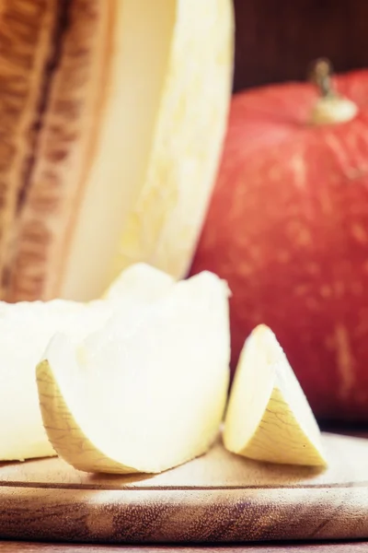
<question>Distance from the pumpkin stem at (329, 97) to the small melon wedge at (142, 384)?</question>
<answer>26.7 cm</answer>
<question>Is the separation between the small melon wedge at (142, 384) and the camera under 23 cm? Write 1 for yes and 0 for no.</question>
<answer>0</answer>
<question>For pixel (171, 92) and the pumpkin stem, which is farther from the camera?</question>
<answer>the pumpkin stem</answer>
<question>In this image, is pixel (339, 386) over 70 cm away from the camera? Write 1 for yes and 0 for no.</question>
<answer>0</answer>
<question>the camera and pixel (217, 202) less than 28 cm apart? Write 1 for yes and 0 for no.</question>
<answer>0</answer>
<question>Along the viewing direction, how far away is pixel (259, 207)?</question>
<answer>51.5 cm</answer>
